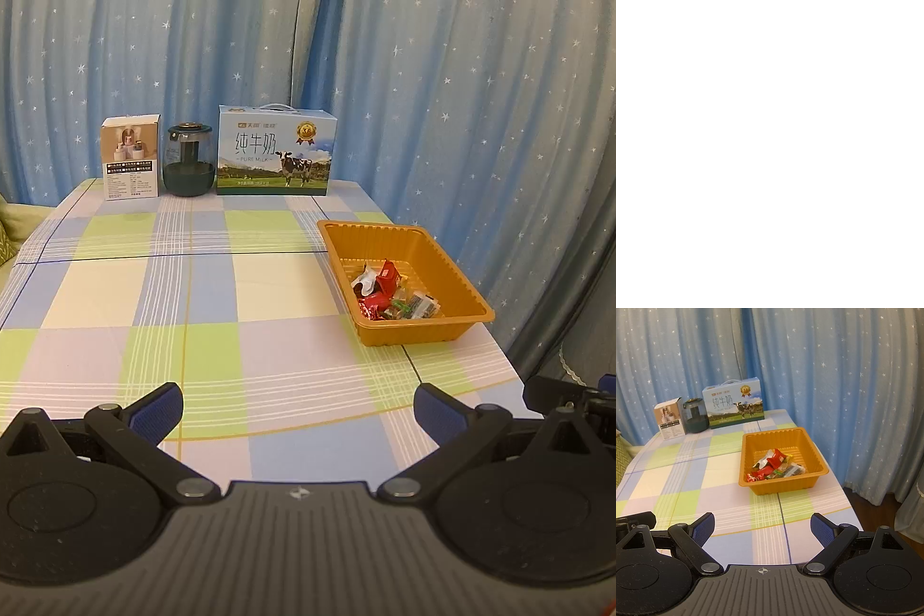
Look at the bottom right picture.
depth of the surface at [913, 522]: 91.3 cm
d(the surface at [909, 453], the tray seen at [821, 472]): 110.4 cm
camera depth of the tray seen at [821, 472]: 41.4 cm
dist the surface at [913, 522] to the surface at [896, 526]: 17.1 cm
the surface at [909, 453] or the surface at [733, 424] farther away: The surface at [909, 453]
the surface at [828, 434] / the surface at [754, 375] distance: 57.6 cm
